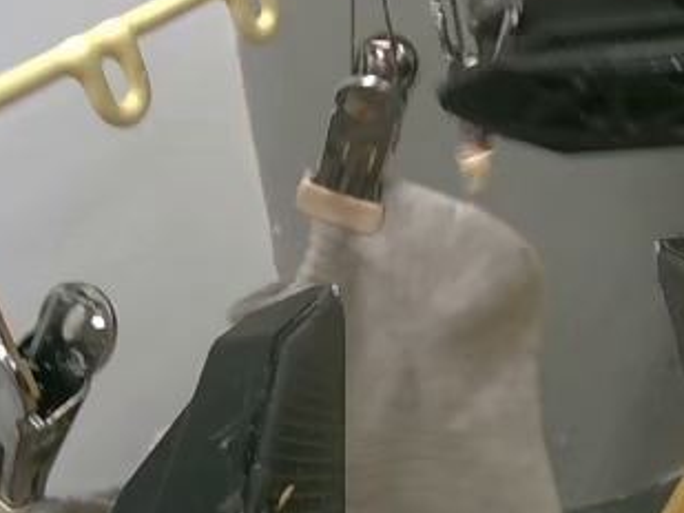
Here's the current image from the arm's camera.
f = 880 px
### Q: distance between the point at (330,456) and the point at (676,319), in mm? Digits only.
44

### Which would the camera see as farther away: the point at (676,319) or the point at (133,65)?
point at (133,65)

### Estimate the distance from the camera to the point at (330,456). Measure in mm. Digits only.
90

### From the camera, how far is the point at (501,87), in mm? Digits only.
160

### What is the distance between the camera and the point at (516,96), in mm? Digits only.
159

